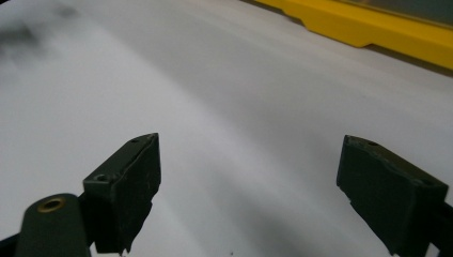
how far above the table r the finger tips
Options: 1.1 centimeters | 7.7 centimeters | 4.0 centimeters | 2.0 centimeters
4.0 centimeters

